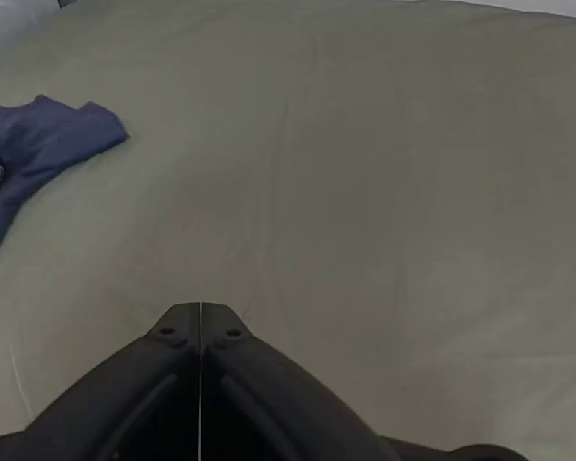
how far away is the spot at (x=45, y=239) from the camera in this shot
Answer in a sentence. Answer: The distance between the lens and the spot at (x=45, y=239) is 361 mm.
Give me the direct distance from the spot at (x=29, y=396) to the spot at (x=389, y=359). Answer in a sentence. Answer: The direct distance between the spot at (x=29, y=396) and the spot at (x=389, y=359) works out to 256 mm.
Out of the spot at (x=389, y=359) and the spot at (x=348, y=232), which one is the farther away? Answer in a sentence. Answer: In terms of distance to the camera, between the spot at (x=389, y=359) and the spot at (x=348, y=232) the larger belongs to the spot at (x=348, y=232).
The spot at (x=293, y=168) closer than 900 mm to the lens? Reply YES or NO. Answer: YES
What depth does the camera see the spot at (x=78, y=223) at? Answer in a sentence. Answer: From where the picture was taken, the spot at (x=78, y=223) is about 376 mm away.
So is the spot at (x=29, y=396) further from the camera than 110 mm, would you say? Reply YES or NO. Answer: YES
